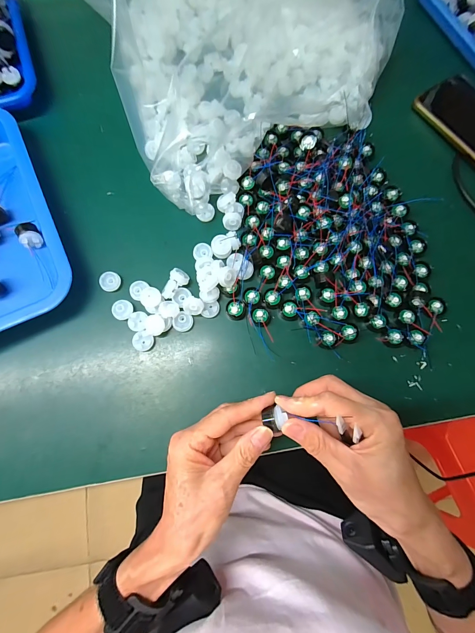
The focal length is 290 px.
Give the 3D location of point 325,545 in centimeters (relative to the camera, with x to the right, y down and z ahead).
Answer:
(10.3, 26.8, 33.9)

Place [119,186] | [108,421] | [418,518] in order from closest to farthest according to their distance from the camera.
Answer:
[418,518]
[108,421]
[119,186]

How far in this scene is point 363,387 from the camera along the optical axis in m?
0.294

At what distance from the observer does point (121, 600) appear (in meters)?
0.213

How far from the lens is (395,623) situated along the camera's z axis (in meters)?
0.304

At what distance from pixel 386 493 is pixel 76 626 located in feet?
0.834

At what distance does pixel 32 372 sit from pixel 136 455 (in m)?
0.139

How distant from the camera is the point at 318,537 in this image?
1.132 feet

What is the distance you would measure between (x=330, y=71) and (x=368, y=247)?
23.6 centimetres

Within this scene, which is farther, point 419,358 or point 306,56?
point 306,56

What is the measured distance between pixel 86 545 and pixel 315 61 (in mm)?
1337

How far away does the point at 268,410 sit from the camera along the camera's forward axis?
241 mm

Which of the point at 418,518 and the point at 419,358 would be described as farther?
the point at 419,358

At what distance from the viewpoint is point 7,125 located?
1.073 ft

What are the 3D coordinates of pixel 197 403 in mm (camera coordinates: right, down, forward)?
(-40, 88, 292)

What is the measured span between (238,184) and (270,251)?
0.090 meters

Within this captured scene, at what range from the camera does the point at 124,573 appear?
0.218 metres

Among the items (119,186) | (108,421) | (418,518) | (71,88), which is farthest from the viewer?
(71,88)

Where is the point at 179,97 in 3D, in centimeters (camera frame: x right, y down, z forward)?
(-7.0, -26.3, 34.7)

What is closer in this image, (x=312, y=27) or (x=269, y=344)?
(x=269, y=344)

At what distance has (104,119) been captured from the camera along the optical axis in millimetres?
367

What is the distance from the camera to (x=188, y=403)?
0.960ft

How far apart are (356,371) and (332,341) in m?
0.040
